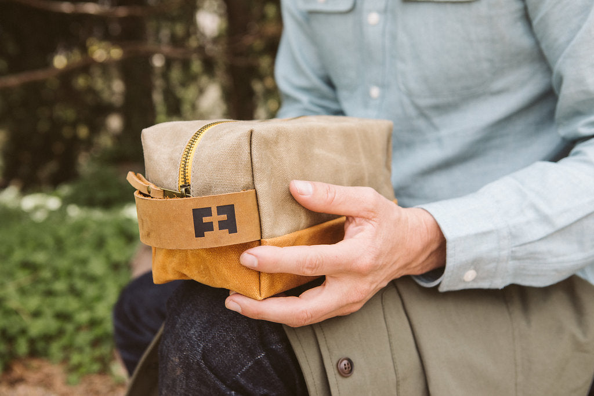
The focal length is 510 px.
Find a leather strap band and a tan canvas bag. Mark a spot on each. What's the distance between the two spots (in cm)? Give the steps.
Leather strap band: at (198, 221), depth ≈ 39.1 cm
Tan canvas bag: at (249, 192), depth ≈ 39.8 cm
Gap in the image plane ≈ 4.4 cm
Depth gap = 39.8 - 39.1 = 0.7 cm
Straight-line distance = sqrt(gap in the image plane^2 + depth gap^2) = sqrt(4.4^2 + 0.7^2) = 4.5 cm
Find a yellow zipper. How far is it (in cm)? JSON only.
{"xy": [190, 157], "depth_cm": 40.7}
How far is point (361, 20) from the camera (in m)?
0.59
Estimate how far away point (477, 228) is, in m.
0.46
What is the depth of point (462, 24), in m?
0.53
